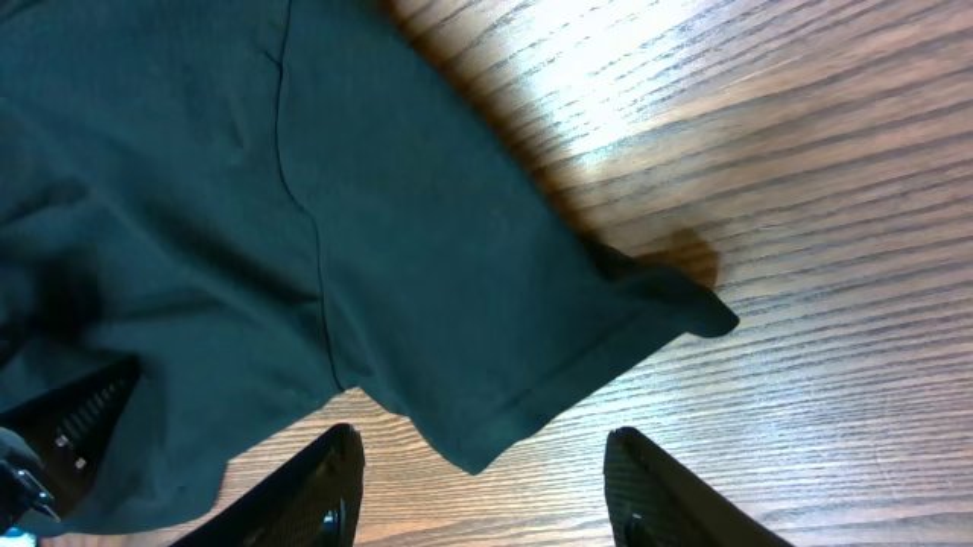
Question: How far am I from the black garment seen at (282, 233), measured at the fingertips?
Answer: 16.8 cm

